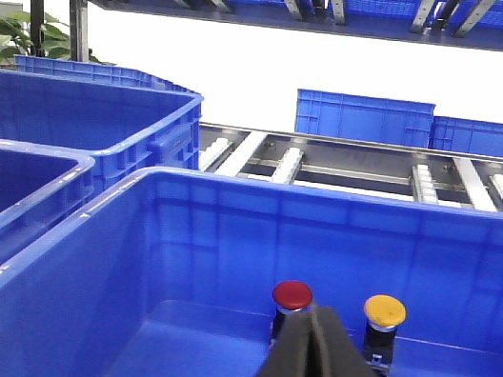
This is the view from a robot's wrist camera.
Query: If a robot sorting these two by position mixed up its rule and ordered them right-to-left instead of left-to-right, which comes first, the red button at pixel [292, 295] or the yellow cap at pixel [386, 311]?
1. the yellow cap 2. the red button
Result: 1. the yellow cap
Query: If the red button at pixel [292, 295] were knocked directly away from the yellow cap at pixel [386, 311], would it slide toward the right or left edge of the picture?
1. left 2. right
Result: 1. left
